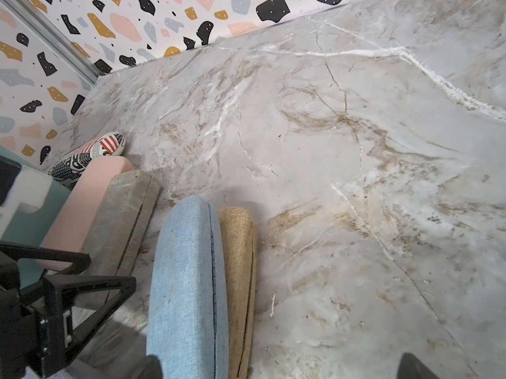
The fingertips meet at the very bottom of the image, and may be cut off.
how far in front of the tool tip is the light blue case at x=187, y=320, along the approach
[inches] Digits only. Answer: 2.4
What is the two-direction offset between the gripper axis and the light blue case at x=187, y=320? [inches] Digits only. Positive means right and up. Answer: [-2.4, -1.7]
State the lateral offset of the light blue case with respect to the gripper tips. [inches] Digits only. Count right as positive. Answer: -2.4
